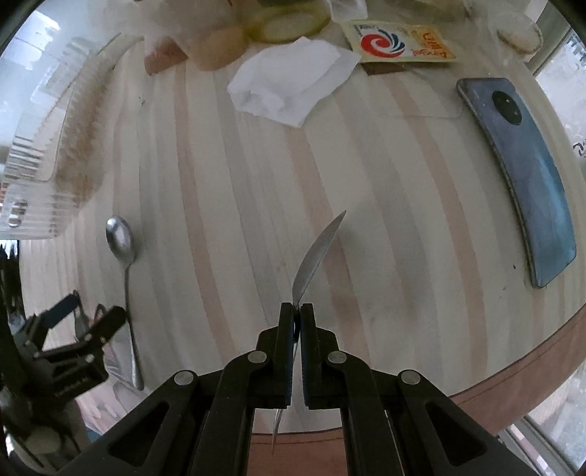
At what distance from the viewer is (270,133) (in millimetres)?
153

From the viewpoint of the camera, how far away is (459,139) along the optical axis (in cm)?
12.6

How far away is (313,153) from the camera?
146 mm

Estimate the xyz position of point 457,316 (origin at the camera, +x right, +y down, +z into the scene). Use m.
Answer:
(0.105, 0.049, 0.120)

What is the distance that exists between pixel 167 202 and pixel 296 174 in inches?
4.02

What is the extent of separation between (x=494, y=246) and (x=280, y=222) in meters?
0.145

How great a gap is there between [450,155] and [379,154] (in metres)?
0.051

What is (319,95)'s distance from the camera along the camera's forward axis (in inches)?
5.56

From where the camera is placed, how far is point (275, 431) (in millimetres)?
137

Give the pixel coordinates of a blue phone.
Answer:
(523, 174)

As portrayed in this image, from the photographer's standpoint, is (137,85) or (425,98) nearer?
(425,98)

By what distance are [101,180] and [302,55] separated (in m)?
0.231

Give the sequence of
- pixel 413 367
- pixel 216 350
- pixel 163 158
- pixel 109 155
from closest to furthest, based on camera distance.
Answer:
pixel 413 367 < pixel 216 350 < pixel 163 158 < pixel 109 155

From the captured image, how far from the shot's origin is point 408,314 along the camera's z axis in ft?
0.417

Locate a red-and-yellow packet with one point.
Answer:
(397, 43)

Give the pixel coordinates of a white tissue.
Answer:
[293,78]

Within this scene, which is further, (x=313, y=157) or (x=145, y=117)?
(x=145, y=117)

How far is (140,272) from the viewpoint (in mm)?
169

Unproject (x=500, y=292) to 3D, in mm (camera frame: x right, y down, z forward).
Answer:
(141, 35, 114)

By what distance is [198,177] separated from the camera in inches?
6.38
